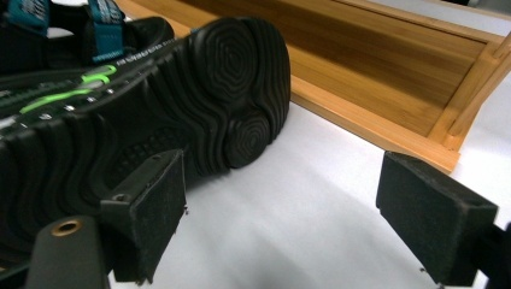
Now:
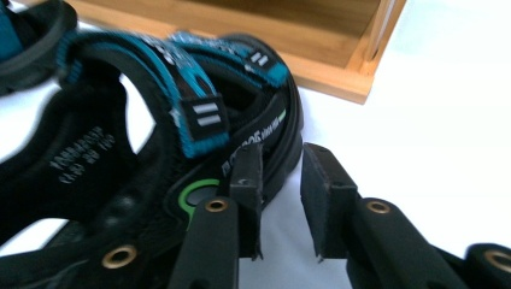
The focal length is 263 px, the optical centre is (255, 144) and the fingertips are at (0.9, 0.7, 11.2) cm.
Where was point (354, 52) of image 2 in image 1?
[437, 122]
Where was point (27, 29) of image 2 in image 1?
[132, 39]
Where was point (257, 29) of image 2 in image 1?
[335, 78]
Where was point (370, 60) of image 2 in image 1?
[455, 135]
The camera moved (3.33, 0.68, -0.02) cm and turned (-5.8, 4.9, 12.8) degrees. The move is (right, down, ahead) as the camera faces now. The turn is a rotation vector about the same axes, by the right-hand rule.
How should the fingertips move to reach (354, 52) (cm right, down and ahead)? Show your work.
In image 1: (437, 122)
Lens distortion: small
With the camera's turn undone = (437, 122) rotated by (5.8, -4.9, -12.8) degrees = (397, 61)
Shift in x = 397 - 354 = 43 px
Pixels from centre = 397 - 255 = 142 px
Depth = (focal length · move right - pixels from centre · move ahead) / shift = (263 · 3.33 - 142 · (-0.02)) / 43 = (875.79 - (-2.84)) / 43 = 878.63 / 43 = 20.4 cm
Right of the camera = (x - centre x) · depth / focal length = (354 - 255) · 20.4 / 263 = 7.7 cm
Down from the camera = (y - centre y) · depth / focal length = (52 - 144) · 20.4 / 263 = -7.1 cm
From the fingertips = (right, down, depth) - fingertips = (7.7, -7.1, 20.4) - (0.9, 0.7, 11.2) = (6.8, -7.8, 9.2) cm
Would the fingertips close on that exact spot? no
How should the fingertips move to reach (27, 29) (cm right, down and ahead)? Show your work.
In image 1: (132, 39)
Lens distortion: small
With the camera's turn undone = (132, 39) rotated by (5.8, -4.9, -12.8) degrees = (72, 37)
Shift in x = 72 - 27 = 45 px
Pixels from centre = 72 - 255 = -183 px
Depth = (focal length · move right - pixels from centre · move ahead) / shift = (263 · 3.33 - (-183) · (-0.02)) / 45 = (875.79 - 3.66) / 45 = 872.13 / 45 = 19.4 cm
Right of the camera ≈ -17.0 cm
Down from the camera ≈ -8.6 cm
From the fingertips = (right, down, depth) - fingertips = (-17.0, -8.6, 19.4) - (0.9, 0.7, 11.2) = (-17.9, -9.3, 8.2) cm
Would the fingertips close on that exact spot? no
